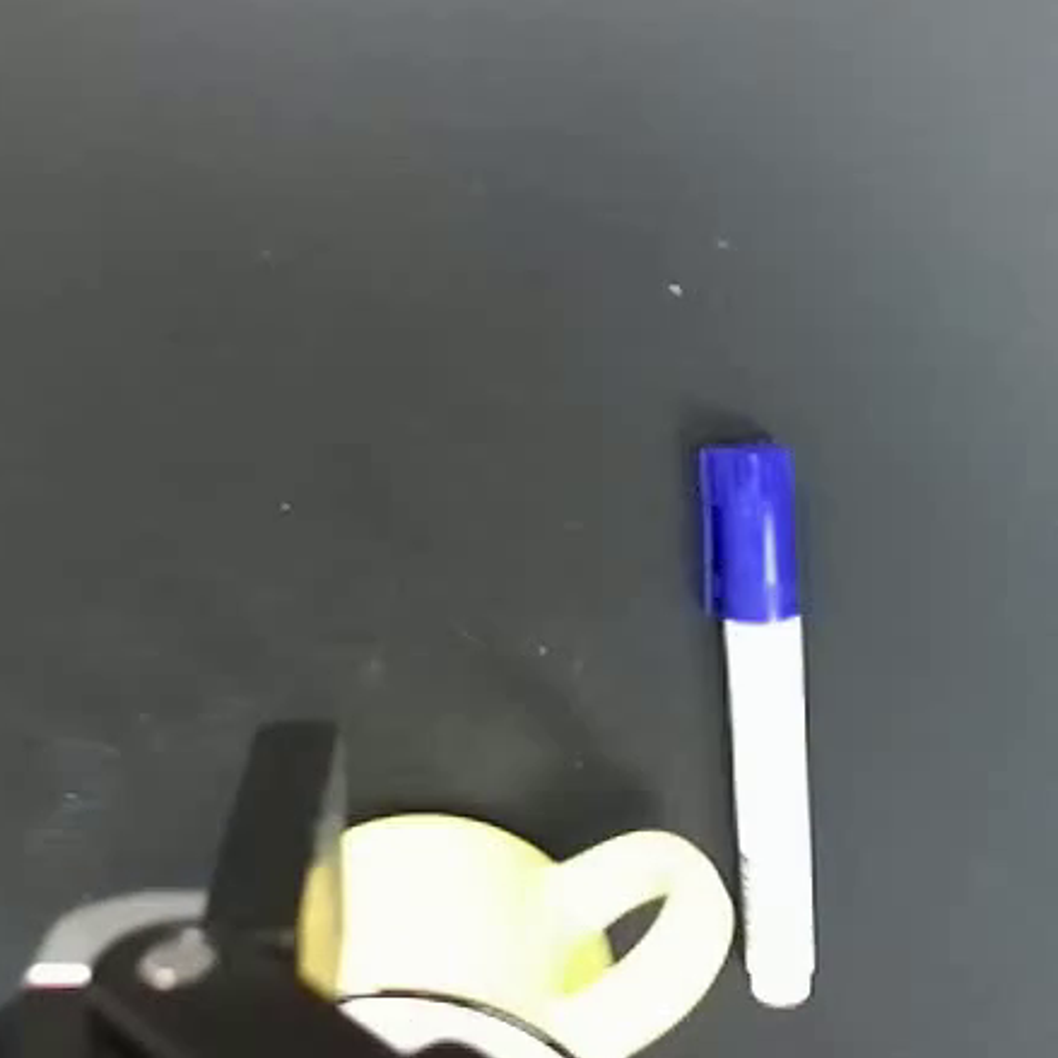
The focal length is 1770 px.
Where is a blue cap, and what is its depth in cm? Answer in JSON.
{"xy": [748, 473], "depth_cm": 36.8}
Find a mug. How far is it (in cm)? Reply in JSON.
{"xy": [449, 931], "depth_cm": 37.9}
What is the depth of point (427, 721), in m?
0.402
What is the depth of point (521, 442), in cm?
37.9
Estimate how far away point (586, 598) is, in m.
0.391
